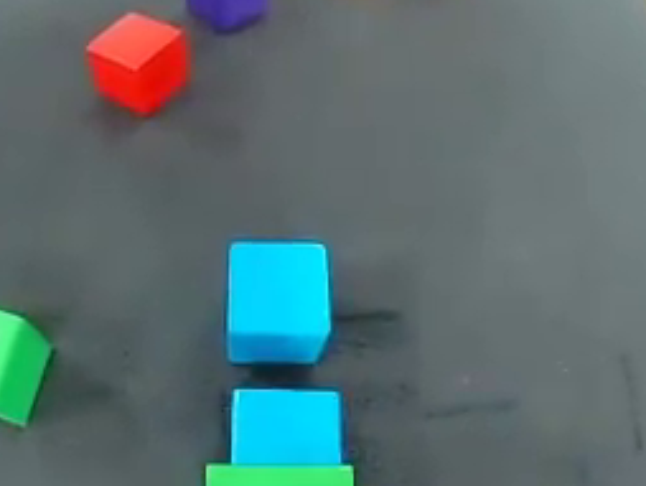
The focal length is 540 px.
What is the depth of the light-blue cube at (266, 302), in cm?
15.8
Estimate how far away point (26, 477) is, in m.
0.16
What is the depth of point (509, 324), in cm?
19.6
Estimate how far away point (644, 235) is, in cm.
22.2
